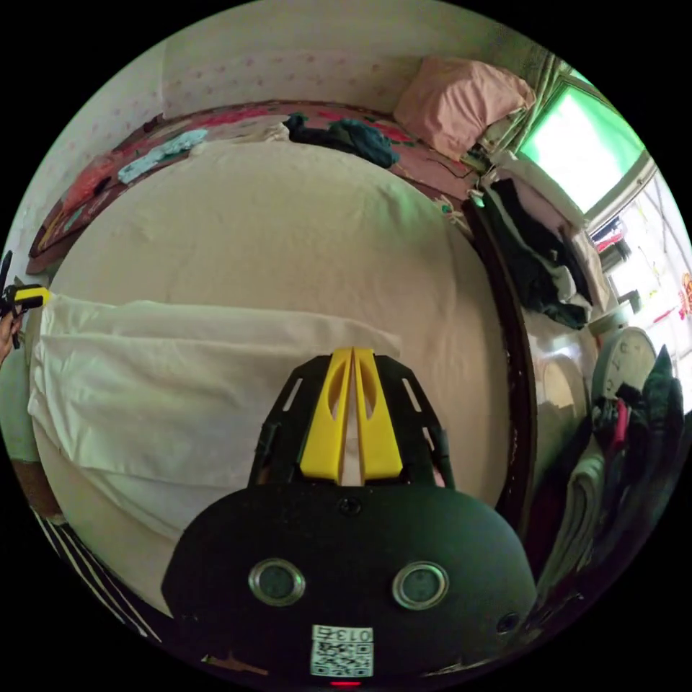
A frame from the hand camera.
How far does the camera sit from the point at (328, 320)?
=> 20.9cm
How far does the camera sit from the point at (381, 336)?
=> 21.6cm
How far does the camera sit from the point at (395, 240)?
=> 26.8cm
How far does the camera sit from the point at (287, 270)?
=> 21.9cm
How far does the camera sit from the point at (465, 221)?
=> 43.8cm
